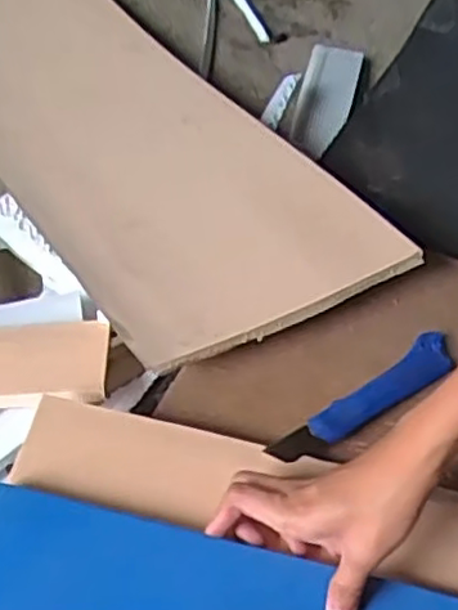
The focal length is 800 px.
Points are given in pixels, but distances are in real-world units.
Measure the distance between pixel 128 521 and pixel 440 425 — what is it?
7.49 inches

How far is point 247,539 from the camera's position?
0.46m

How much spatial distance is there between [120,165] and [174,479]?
0.969ft

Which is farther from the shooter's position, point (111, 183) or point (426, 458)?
point (111, 183)

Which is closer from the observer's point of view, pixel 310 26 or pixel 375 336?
pixel 375 336

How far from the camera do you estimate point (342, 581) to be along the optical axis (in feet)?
1.39

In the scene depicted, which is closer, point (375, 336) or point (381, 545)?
point (381, 545)

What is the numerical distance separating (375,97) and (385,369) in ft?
1.21

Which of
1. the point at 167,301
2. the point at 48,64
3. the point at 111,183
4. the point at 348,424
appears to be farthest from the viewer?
the point at 48,64

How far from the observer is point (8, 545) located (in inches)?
17.49

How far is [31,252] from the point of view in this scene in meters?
0.69

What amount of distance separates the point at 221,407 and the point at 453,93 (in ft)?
1.56

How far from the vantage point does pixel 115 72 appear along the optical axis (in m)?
0.81

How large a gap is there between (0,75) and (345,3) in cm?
46.8

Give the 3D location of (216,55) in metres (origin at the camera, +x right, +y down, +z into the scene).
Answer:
(-0.014, -0.286, 0.979)

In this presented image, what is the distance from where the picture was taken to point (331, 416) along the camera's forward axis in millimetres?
532

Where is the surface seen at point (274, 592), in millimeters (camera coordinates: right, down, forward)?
(26, 164, 442)

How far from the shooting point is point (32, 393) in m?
0.55

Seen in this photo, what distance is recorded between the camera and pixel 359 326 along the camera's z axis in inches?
23.43

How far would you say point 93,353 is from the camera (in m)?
0.57

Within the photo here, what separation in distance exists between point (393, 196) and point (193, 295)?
0.755ft

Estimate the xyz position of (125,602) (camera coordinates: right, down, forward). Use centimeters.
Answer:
(-5.8, 16.7, 43.5)

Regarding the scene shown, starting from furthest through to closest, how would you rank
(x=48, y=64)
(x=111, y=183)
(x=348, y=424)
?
1. (x=48, y=64)
2. (x=111, y=183)
3. (x=348, y=424)
